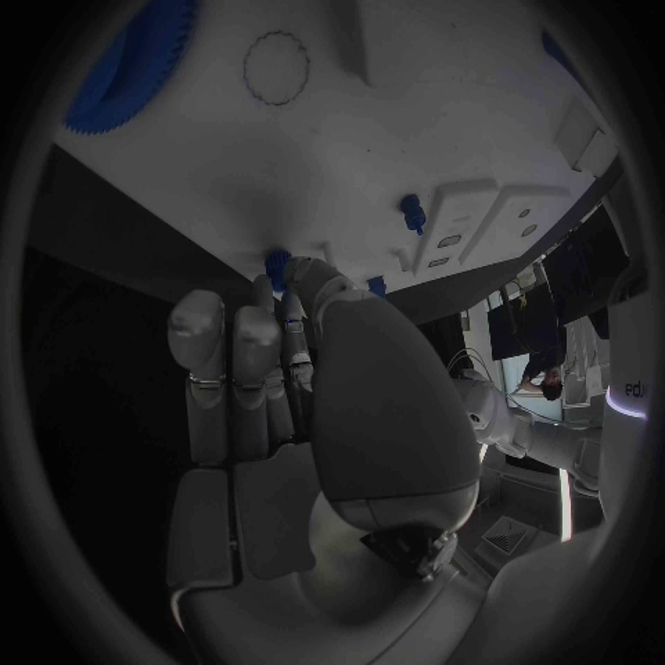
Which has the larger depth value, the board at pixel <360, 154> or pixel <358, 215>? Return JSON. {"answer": "pixel <358, 215>"}
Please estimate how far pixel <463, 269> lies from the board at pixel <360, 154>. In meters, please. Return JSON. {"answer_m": 0.238}
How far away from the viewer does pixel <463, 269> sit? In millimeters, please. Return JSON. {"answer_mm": 228}
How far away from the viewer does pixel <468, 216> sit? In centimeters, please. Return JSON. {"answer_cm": 11.5}
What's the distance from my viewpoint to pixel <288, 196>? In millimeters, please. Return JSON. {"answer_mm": 93}
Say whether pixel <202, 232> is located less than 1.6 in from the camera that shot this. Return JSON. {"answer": false}
